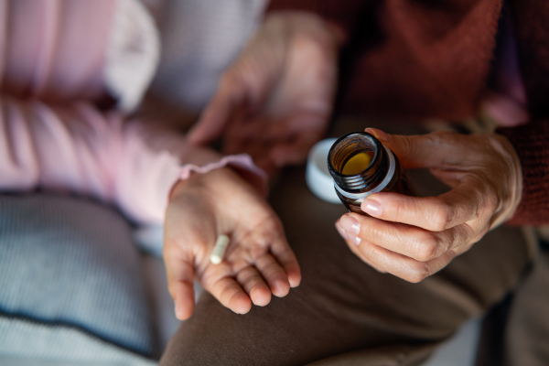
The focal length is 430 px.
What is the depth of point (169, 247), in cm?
31.7
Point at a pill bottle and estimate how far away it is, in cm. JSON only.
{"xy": [365, 169], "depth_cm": 24.4}
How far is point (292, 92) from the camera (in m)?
0.541
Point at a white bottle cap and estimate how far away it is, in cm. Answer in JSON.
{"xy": [321, 172], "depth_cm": 39.7}
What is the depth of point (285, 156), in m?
0.458
